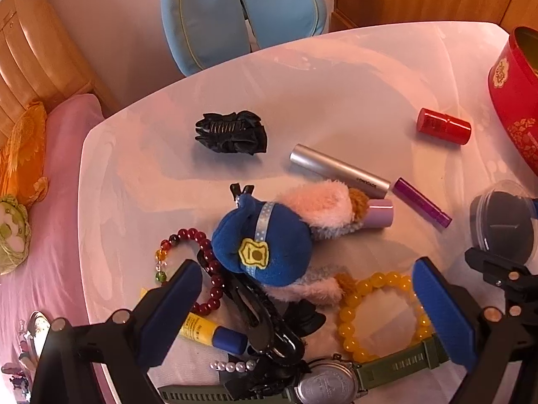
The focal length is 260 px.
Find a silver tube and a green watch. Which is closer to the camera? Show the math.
Silver tube: pixel (333, 169), depth: about 20.8 cm
Green watch: pixel (335, 382), depth: about 14.1 cm
Compare the depths: 14.1 < 20.8
Closer: green watch
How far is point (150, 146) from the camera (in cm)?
24.2
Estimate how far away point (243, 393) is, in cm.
12.7
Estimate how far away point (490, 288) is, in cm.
17.3
